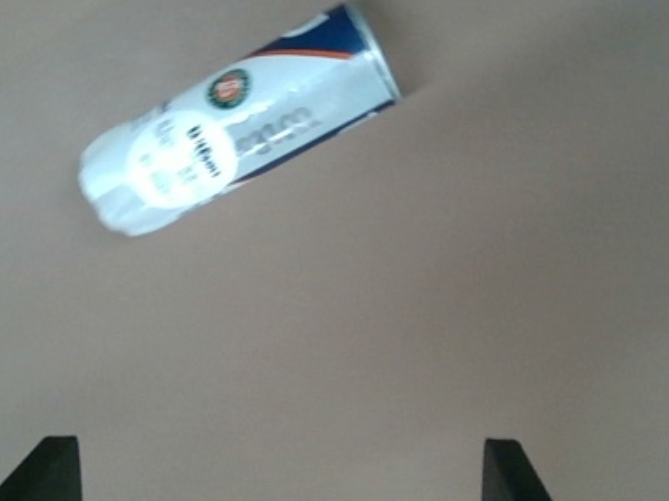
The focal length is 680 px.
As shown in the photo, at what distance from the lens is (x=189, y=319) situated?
538 millimetres

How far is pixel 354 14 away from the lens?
0.407 meters

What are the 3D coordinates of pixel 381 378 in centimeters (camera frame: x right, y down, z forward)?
(3.7, 10.2, 55.3)

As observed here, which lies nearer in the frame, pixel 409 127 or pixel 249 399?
pixel 409 127

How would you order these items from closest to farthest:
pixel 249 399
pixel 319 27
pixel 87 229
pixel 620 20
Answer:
pixel 319 27, pixel 620 20, pixel 87 229, pixel 249 399

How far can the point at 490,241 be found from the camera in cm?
51.7

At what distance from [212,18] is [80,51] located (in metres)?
0.098

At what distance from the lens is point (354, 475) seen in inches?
22.87

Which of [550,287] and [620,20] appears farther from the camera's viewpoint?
[550,287]

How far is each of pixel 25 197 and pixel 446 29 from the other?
334 millimetres

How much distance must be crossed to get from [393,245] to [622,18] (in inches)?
8.92

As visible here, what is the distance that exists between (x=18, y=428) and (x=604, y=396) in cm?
48.2

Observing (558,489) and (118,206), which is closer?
(118,206)

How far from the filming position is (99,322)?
0.539m

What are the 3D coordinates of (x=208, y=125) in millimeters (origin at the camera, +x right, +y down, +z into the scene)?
(-78, -78, 419)

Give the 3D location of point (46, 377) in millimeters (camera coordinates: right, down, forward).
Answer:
(-234, 103, 554)

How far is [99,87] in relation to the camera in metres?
0.483

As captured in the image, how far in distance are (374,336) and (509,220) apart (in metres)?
0.138

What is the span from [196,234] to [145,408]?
0.157m

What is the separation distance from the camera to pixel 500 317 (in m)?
0.536

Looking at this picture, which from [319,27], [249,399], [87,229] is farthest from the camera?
[249,399]

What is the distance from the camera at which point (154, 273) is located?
0.526 metres

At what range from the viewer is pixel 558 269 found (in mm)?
524
